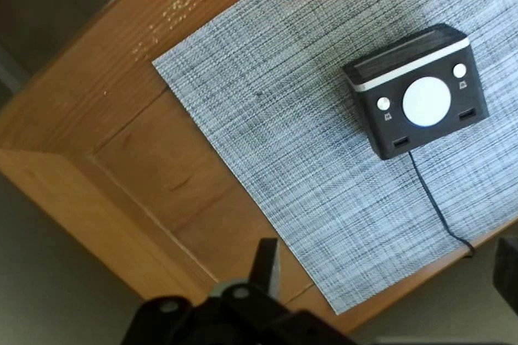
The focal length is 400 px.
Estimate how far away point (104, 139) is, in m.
0.404
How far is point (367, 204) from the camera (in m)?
0.441
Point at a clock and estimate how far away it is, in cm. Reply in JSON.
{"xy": [420, 95], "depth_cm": 33.0}
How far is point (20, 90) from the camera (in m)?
0.387
